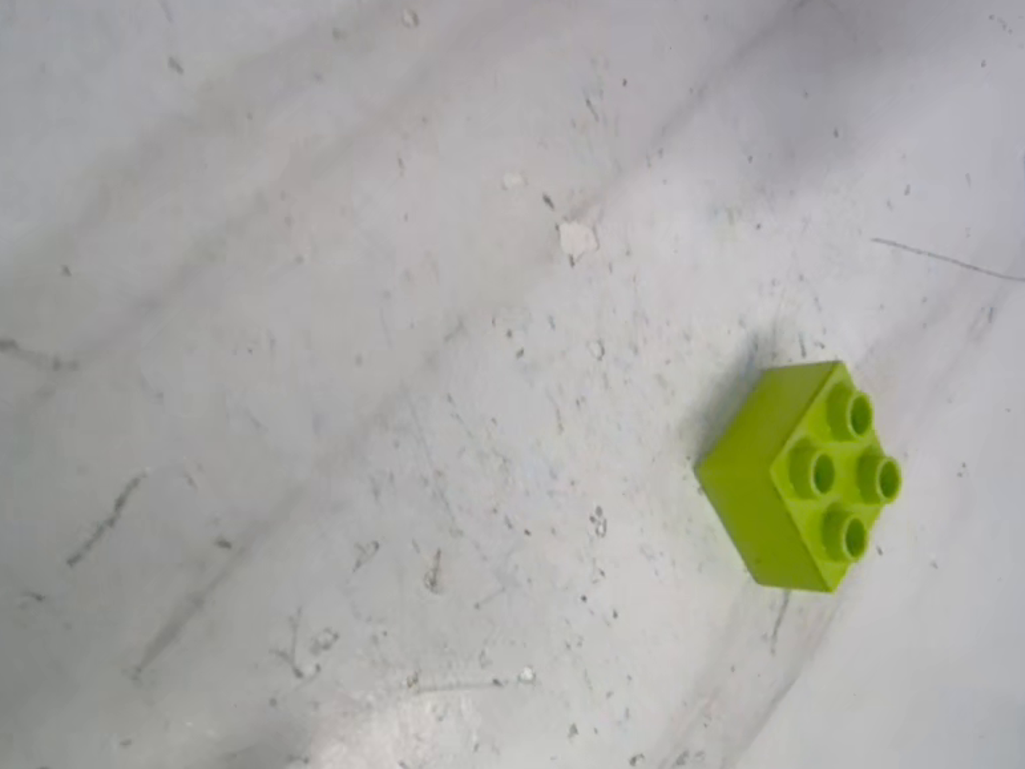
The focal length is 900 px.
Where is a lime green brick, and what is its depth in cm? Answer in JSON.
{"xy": [804, 479], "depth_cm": 16.6}
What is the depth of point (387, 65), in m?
0.134
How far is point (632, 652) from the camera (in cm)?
17.1
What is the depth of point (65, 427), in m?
0.109
